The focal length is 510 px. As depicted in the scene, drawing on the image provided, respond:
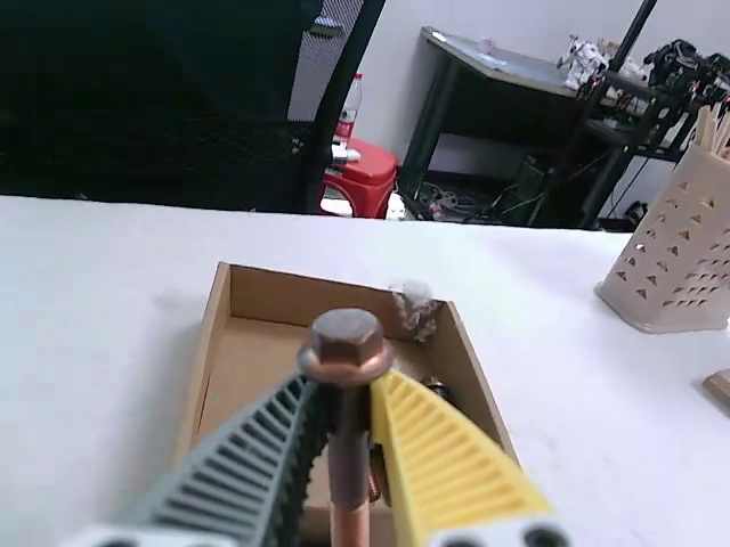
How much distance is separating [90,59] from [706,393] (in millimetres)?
753

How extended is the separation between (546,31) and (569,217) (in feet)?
2.61

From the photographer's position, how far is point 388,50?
2.04 m

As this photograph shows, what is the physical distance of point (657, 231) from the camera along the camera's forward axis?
1.693 ft

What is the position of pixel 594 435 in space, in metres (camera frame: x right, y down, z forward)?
(0.170, 0.122, 0.386)

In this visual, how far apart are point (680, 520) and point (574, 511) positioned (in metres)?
0.09

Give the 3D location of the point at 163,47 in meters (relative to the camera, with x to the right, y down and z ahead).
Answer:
(-0.244, -0.271, 0.622)

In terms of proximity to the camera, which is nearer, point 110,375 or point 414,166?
point 110,375

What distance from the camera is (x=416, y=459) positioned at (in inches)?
3.76

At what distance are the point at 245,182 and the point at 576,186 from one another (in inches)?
62.96

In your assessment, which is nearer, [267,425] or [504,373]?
[267,425]

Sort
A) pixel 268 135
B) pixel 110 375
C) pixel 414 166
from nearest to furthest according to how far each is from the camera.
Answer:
pixel 110 375
pixel 268 135
pixel 414 166

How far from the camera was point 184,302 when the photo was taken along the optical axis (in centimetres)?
35.8

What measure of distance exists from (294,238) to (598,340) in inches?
12.67

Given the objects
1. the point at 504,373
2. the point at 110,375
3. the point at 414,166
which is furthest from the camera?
the point at 414,166

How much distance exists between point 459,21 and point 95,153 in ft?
5.81

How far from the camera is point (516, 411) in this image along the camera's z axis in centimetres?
37.9

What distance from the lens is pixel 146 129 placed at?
671 millimetres

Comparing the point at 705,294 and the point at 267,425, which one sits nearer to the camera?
the point at 267,425

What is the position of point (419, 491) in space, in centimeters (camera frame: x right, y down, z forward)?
(0.9, 3.8, 8.9)

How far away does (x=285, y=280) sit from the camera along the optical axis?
0.34m

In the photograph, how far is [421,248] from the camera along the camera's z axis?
22.56 inches

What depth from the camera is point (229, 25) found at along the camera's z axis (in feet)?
2.10
